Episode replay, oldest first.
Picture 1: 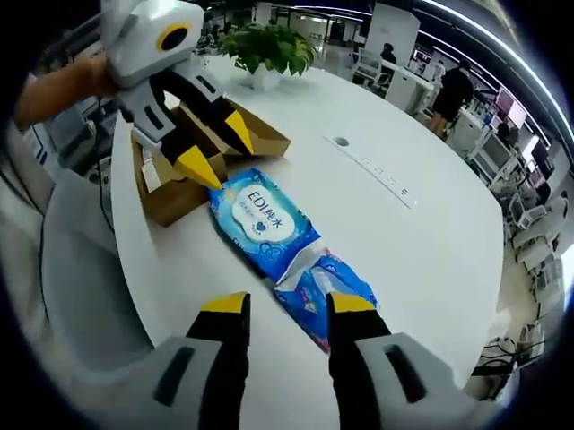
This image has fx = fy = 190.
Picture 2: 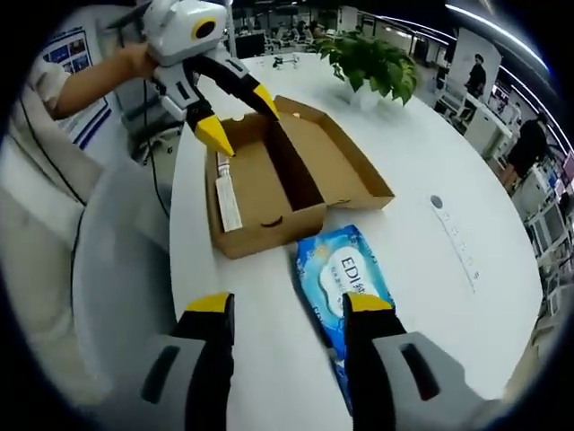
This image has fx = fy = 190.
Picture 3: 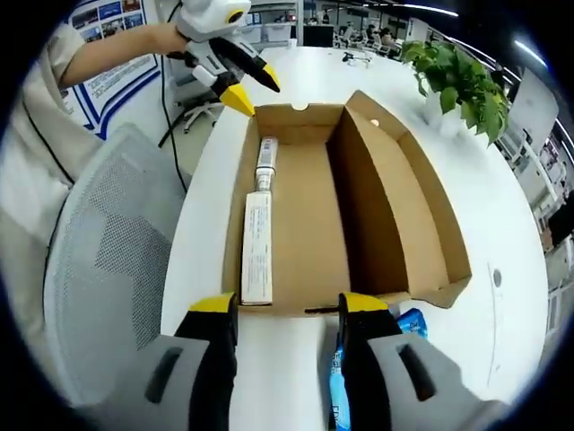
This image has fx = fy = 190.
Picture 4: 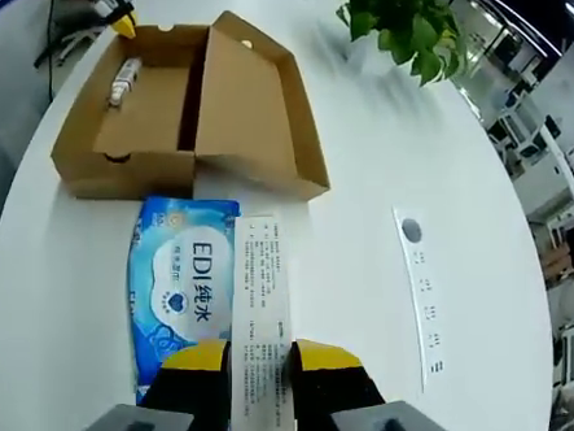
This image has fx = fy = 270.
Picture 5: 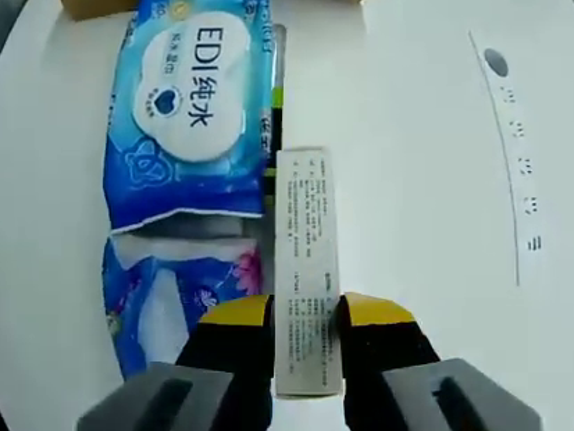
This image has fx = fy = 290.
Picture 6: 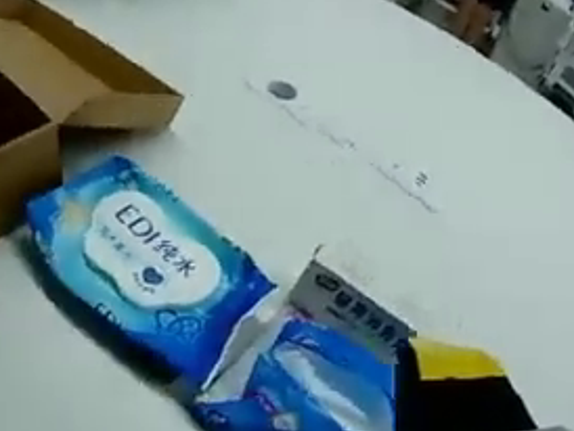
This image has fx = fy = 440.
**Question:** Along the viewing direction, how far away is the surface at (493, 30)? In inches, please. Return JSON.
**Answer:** {"value_in": 98.6}

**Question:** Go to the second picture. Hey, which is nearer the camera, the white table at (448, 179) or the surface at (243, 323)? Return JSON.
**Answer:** {"value": "surface at (243, 323)"}

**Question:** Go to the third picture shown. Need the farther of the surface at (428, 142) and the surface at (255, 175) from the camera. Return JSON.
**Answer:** {"value": "surface at (428, 142)"}

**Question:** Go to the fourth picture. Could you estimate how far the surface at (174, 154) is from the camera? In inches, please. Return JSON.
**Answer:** {"value_in": 9.0}

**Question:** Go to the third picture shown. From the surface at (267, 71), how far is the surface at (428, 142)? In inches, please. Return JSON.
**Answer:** {"value_in": 16.7}

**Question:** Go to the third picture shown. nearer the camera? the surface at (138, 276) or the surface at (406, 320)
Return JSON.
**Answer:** {"value": "surface at (406, 320)"}

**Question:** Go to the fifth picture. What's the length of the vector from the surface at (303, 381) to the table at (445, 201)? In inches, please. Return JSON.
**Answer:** {"value_in": 7.2}

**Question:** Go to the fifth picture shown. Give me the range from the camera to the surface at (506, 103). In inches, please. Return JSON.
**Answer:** {"value_in": 9.3}

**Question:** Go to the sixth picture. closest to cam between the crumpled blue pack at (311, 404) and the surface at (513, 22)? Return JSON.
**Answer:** {"value": "crumpled blue pack at (311, 404)"}

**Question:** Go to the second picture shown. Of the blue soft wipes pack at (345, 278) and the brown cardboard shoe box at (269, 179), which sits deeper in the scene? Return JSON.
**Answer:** {"value": "brown cardboard shoe box"}

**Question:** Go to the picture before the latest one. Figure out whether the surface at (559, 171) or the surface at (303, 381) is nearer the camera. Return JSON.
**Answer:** {"value": "surface at (303, 381)"}

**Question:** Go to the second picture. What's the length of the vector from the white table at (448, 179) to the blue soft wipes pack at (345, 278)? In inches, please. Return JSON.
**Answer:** {"value_in": 18.1}

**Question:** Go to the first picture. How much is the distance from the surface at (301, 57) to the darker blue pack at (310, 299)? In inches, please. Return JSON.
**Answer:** {"value_in": 28.8}

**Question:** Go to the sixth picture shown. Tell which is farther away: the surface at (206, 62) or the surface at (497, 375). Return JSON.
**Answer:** {"value": "surface at (206, 62)"}

